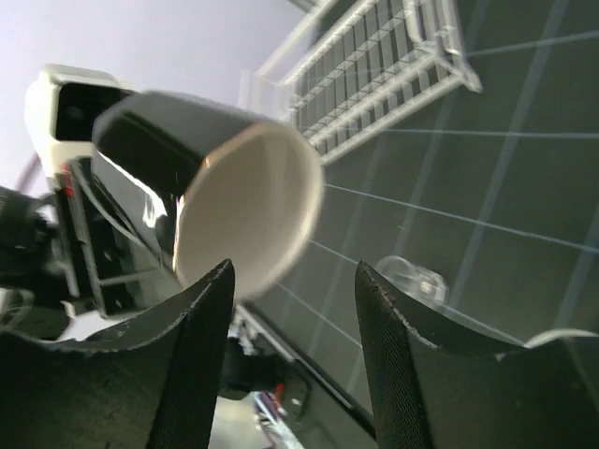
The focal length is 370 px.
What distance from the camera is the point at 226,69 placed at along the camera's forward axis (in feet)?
2.63

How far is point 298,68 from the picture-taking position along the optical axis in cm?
76.2

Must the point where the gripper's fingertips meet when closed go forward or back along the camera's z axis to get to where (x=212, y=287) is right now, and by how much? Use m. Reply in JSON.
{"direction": "back", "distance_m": 0.035}

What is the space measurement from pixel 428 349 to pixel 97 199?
202mm

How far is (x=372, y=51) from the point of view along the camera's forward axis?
2.097 ft

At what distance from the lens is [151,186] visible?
0.460ft

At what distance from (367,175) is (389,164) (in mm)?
46

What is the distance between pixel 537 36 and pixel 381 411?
1.595 feet

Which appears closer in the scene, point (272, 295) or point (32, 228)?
point (32, 228)

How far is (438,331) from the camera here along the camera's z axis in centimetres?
8.0

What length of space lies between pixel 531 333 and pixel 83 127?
0.43 meters

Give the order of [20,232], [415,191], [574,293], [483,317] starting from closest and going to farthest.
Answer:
[20,232] < [574,293] < [483,317] < [415,191]

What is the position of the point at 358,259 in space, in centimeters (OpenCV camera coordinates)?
(9.1, 5.6, 57.6)

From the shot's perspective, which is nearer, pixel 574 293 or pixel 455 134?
pixel 574 293

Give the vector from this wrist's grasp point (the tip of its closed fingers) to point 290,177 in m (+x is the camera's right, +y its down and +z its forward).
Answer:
(-0.002, -0.038, 0.008)

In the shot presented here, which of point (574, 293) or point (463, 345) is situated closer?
point (463, 345)

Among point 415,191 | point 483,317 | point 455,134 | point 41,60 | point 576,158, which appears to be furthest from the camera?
point 41,60

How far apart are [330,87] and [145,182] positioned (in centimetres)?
64.4

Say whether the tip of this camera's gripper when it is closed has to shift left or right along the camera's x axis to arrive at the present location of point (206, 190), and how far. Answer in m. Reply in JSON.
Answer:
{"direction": "left", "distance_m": 0.032}

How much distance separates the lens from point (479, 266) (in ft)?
1.37

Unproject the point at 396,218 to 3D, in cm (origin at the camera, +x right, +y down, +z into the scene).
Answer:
(13.9, -0.8, 53.4)

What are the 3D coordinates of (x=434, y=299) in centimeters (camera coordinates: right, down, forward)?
(16.5, 9.3, 44.9)

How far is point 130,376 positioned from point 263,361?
2.039 feet

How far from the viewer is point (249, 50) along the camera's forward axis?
2.692 ft

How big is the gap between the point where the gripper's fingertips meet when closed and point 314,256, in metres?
0.52

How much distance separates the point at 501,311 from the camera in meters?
0.39

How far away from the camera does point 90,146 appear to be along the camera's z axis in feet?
0.79
